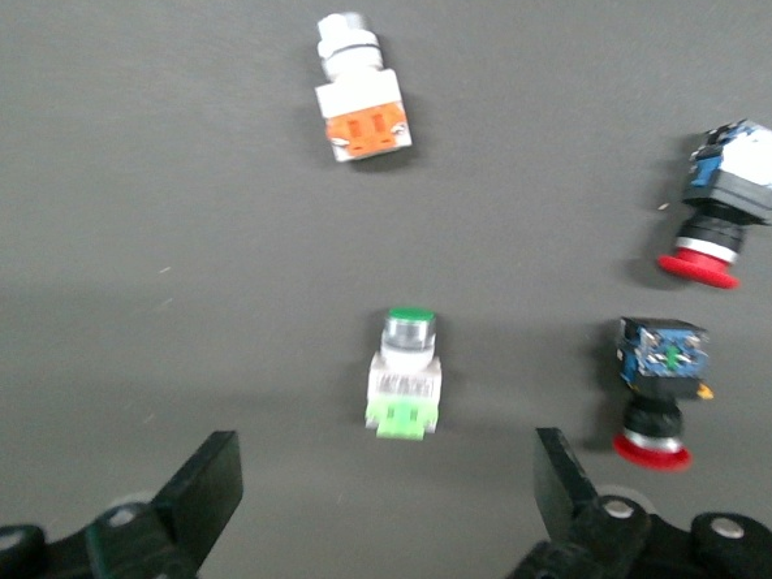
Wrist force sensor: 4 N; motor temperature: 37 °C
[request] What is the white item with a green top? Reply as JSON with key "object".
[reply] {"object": "push button"}
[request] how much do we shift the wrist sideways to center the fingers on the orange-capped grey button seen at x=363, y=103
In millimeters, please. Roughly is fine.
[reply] Should be 16 mm left.
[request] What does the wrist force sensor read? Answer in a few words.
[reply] 4 N
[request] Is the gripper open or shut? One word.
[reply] Open
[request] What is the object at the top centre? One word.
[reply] Button
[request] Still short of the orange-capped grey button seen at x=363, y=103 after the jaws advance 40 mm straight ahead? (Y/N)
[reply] Y
